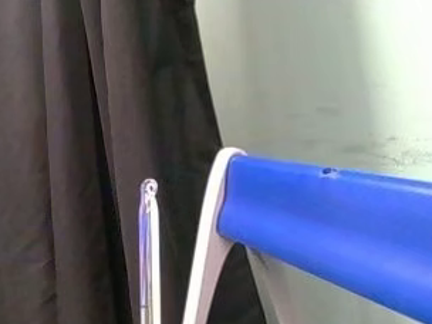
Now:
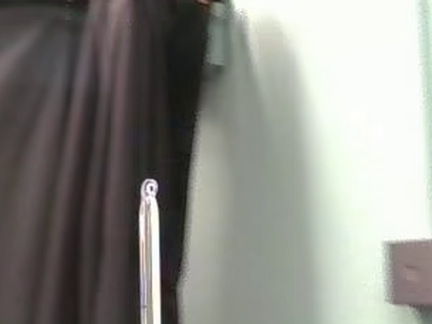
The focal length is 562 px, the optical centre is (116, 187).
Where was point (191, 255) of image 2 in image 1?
out of view
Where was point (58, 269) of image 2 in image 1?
[55, 4]
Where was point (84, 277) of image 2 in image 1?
[84, 4]
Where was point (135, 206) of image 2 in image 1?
out of view
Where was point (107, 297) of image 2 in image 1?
[111, 14]
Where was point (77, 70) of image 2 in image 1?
out of view
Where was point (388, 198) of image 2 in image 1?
out of view
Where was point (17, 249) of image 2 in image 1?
out of view
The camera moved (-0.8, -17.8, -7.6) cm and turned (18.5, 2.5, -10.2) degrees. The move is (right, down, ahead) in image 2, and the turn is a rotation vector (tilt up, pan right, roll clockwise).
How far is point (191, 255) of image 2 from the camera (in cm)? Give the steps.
Match in image 1: out of view, so can't triangulate
Depth ≈ 147.2 cm
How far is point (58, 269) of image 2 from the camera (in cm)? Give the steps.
Match in image 1: (55, 4)
Lens distortion: small
Corrected for the turn = (55, 4) rotated by (-18.5, -2.5, 10.2) degrees = (50, 181)
Parallax in y = 181 - 269 = -88 px
Pixels from centre = 181 - 187 = -6 px
Depth = (focal length · move down - pixels from centre · move ahead) / parallax = (562 · (-17.8) - (-6) · (-7.6)) / (-88) = (-10003.6 - 45.6) / (-88) = -10049.2 / (-88) = 114.2 cm
